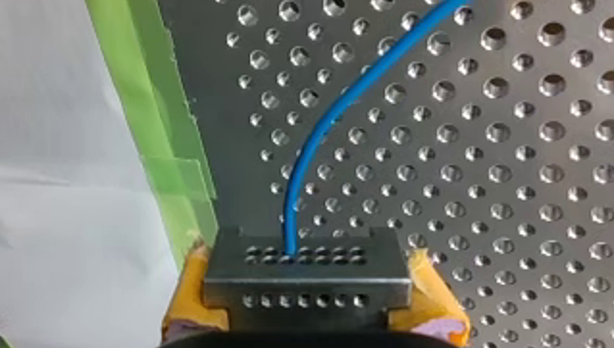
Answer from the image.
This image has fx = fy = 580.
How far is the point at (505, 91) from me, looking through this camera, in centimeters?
Roughly 23.3 cm.
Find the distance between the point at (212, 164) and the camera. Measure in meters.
Roughly 0.309 m.
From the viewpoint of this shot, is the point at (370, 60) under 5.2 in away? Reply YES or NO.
NO.
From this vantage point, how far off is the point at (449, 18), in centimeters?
Roughly 22.4 cm.
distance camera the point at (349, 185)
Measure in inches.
Roughly 11.4 in.
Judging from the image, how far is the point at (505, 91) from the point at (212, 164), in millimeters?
Roughly 152 mm.
